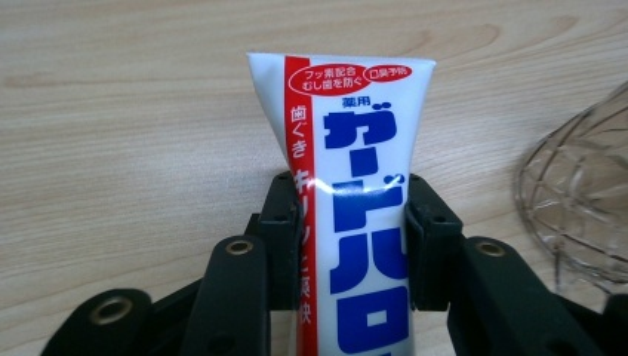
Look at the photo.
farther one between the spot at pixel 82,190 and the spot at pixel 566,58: The spot at pixel 566,58.
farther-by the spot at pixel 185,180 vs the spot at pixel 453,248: 0.07 m.
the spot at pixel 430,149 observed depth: 0.16 m.
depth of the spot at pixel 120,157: 0.15 m.
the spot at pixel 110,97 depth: 0.16 m.
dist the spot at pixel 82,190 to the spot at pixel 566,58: 0.26 m.
